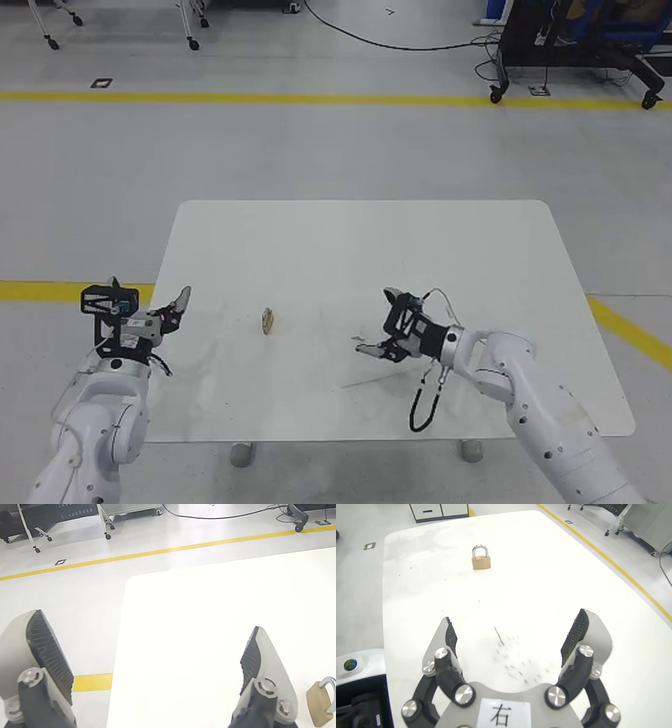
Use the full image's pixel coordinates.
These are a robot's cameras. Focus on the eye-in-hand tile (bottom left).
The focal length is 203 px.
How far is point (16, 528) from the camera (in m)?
3.074
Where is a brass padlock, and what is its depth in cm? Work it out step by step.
Location: (322, 702)
Edges: (319, 681), (331, 719)
Apparent size = sqrt((331 - 319)**2 + (719 - 681)**2) = 40 px
Real size ~ 4.5 cm
Distance from the camera = focal length * real size / apparent size = 203 * 4.5 / 40 = 22.8 cm
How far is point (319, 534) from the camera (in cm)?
182.3
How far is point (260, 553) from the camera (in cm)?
178.9
